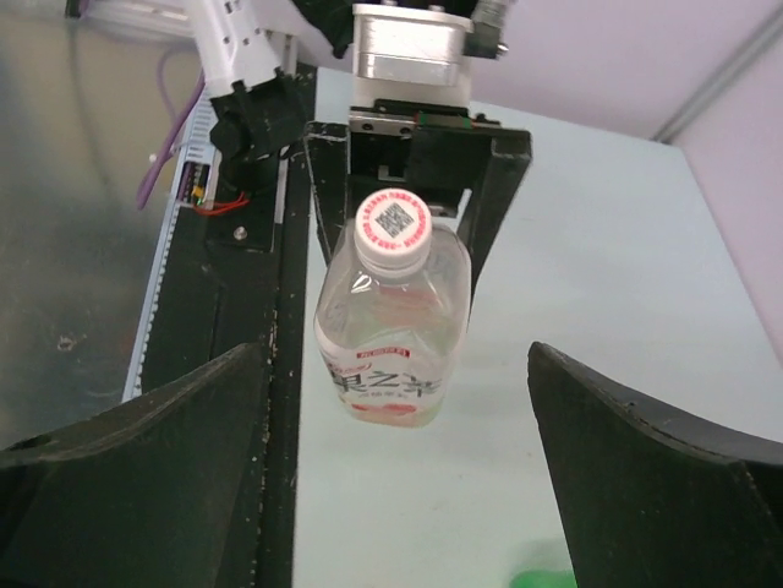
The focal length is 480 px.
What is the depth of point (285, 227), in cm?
57.6
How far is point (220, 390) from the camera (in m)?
0.114
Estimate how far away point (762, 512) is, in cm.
5.3
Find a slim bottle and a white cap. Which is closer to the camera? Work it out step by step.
Slim bottle: pixel (393, 309), depth ≈ 20.4 cm
White cap: pixel (393, 235), depth ≈ 17.5 cm
Depths: 17.5 < 20.4
Closer to the camera: white cap
